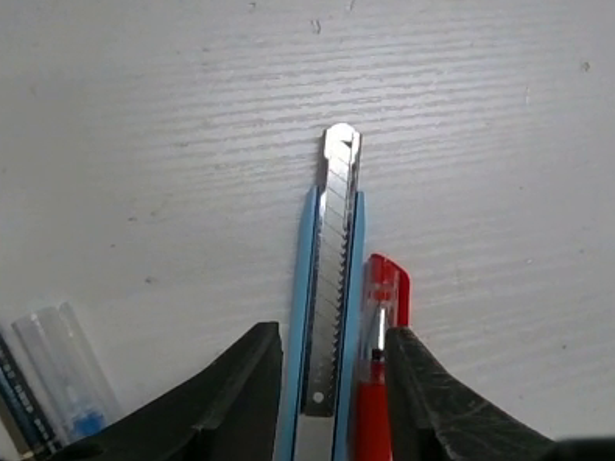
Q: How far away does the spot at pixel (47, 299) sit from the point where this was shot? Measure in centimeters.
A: About 16.7 cm.
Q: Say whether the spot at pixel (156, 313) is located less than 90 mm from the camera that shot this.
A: No
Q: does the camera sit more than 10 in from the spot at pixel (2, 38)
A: No
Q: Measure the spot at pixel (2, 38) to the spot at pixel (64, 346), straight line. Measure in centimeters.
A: 8.4 cm or so.
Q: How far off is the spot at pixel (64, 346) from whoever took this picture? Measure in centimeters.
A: 16.5 cm, roughly.
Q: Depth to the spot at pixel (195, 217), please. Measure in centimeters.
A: About 17.3 cm from the camera.
